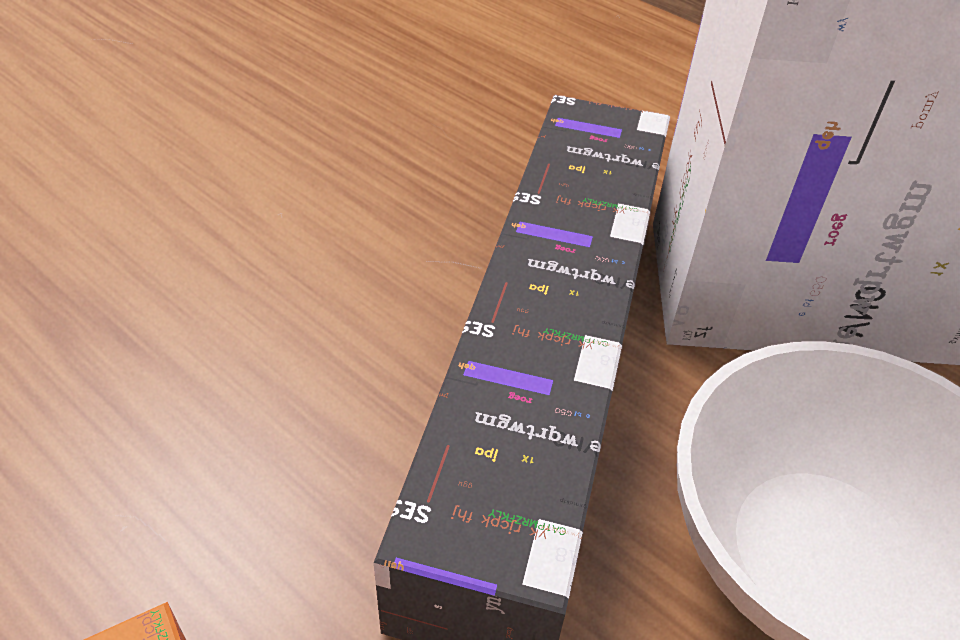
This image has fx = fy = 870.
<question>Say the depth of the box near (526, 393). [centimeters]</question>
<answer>21.1cm</answer>
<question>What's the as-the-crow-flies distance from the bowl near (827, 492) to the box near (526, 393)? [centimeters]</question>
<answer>8.8cm</answer>
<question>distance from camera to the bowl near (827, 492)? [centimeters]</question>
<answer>23.2cm</answer>
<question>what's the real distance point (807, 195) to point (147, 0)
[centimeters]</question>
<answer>32.3cm</answer>
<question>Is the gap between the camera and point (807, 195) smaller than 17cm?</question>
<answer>nope</answer>
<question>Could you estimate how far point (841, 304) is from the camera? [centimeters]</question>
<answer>25.4cm</answer>
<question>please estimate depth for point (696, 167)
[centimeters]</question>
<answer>24.7cm</answer>
